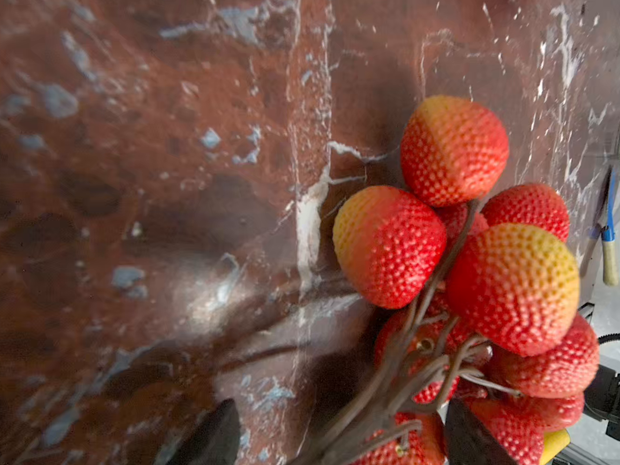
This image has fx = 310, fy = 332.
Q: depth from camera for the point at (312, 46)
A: About 9.9 cm from the camera.
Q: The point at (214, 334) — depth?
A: Maybe 9.7 cm.
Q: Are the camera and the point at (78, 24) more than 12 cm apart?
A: No
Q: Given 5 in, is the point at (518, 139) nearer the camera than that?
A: No
